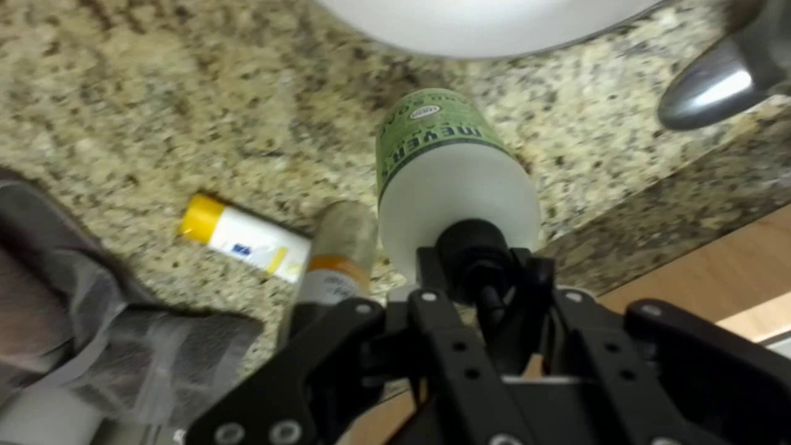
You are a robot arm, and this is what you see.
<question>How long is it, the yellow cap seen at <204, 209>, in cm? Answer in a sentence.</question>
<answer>The estimated length of the yellow cap seen at <204, 209> is 4 cm.</answer>
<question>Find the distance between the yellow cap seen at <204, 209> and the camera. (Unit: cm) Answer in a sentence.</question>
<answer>The yellow cap seen at <204, 209> has a depth from the camera of 37 cm.</answer>
